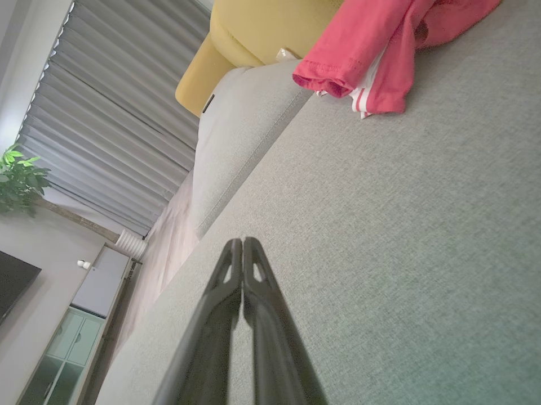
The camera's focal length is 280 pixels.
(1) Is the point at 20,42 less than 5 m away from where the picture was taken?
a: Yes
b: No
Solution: a
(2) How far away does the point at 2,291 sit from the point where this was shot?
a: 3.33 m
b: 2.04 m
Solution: b
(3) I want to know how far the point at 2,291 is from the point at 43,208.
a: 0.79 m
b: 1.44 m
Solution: b
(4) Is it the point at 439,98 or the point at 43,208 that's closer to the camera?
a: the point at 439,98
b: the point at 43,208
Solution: a
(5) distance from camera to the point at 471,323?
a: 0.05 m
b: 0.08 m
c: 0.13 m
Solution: c
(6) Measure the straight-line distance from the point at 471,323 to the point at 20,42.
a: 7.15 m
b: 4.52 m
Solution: b
